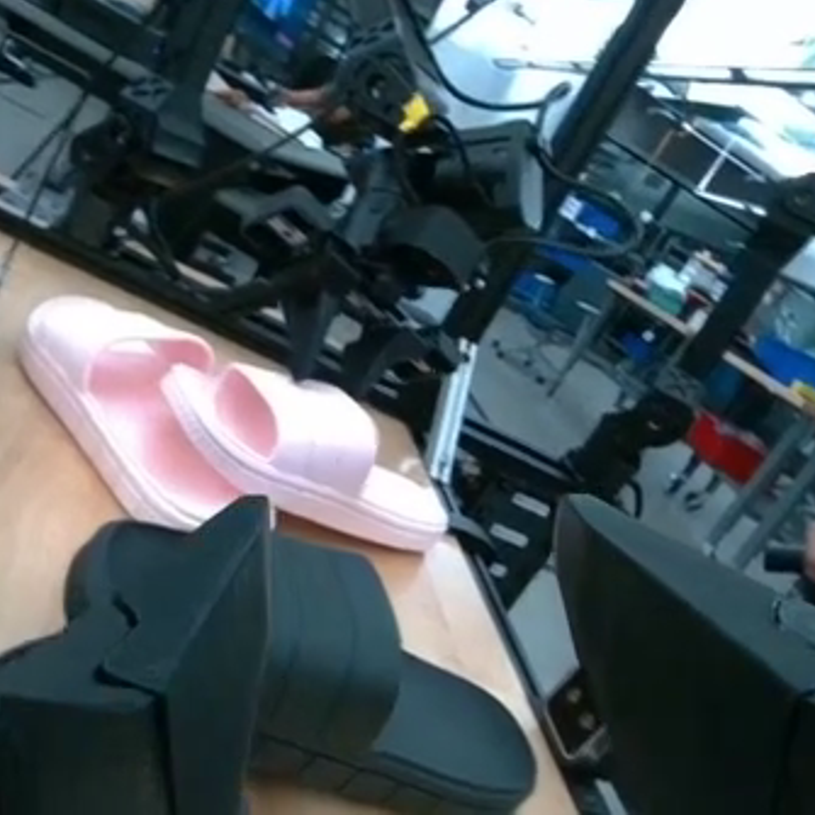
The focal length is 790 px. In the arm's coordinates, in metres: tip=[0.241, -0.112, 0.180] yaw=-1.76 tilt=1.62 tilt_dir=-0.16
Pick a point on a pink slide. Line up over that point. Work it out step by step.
Pink slide: at (283, 434)
Spot straight below the gripper: below the image
Gap right in the image ≈ 0.016 m
Gap up in the image ≈ 0.319 m
Image right, in the arm's axes = (cos(yaw), sin(yaw)) = (cos(-1.76), sin(-1.76)) = (-0.188, -0.982)
Image up, in the arm's axes = (-sin(yaw), cos(yaw)) = (0.982, -0.188)
Move = gap right · image right + gap up · image up = 0.016 · (-0.188, -0.982) + 0.319 · (0.982, -0.188) = (0.310, -0.076) m
Target = tip + move = (0.241, -0.112) + (0.310, -0.076) = (0.551, -0.188) m
Length of the move = √(0.310² + (-0.076)²) = 0.319 m
Lined up to begin with (within 0.02 m)? 0.319 ≥ 0.02, so no
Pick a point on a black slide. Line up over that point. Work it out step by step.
Black slide: at (388, 733)
Spot straight below the gripper: below the image
Gap right in the image ≈ 0.100 m
Gap up in the image ≈ 0.168 m
Image right, in the arm's axes = (cos(yaw), sin(yaw)) = (cos(-1.76), sin(-1.76)) = (-0.188, -0.982)
Image up, in the arm's axes = (-sin(yaw), cos(yaw)) = (0.982, -0.188)
Move = gap right · image right + gap up · image up = 0.100 · (-0.188, -0.982) + 0.168 · (0.982, -0.188) = (0.146, -0.130) m
Target = tip + move = (0.241, -0.112) + (0.146, -0.130) = (0.387, -0.242) m
Length of the move = √(0.146² + (-0.130)²) = 0.195 m
Lined up to begin with (within 0.02 m)? 0.195 ≥ 0.02, so no
